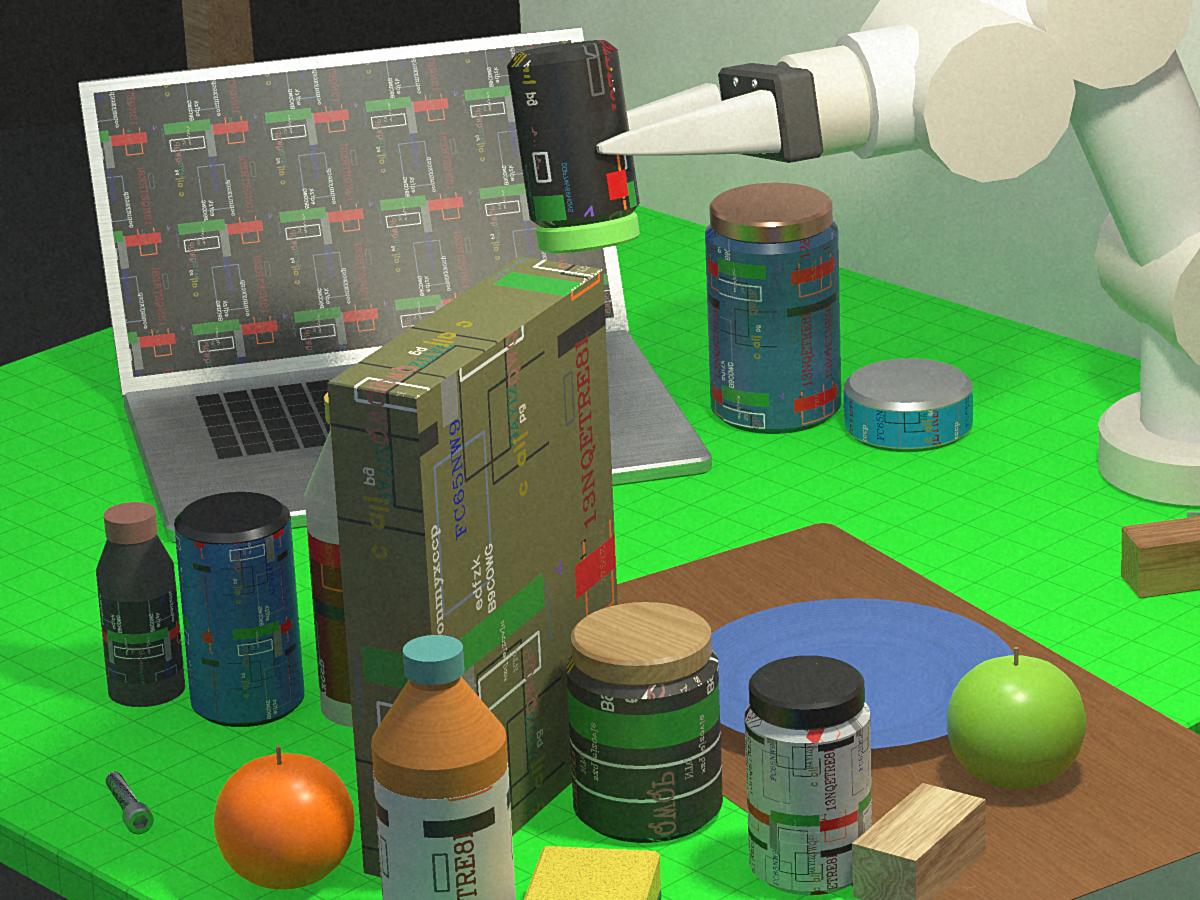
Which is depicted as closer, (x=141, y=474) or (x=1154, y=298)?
(x=1154, y=298)

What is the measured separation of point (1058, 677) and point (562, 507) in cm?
28.4

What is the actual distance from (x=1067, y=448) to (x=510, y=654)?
61.0cm

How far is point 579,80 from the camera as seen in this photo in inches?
89.25

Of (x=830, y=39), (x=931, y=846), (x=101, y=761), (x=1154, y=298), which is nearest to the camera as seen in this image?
(x=931, y=846)

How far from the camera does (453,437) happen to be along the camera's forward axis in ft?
6.570

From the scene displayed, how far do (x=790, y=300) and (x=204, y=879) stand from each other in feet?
2.192

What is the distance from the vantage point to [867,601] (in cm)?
234.4

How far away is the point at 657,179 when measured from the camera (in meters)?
3.017

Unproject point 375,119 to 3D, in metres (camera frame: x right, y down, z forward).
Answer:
(-0.157, -0.231, 2.760)

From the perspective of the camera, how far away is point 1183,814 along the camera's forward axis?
2120 millimetres

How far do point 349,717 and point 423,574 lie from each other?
272mm

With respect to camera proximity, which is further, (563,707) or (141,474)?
(141,474)

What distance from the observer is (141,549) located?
226.0 cm

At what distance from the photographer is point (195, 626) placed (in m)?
2.242

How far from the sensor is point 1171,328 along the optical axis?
7.986 ft

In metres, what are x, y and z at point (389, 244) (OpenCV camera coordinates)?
(-0.147, -0.143, 2.749)
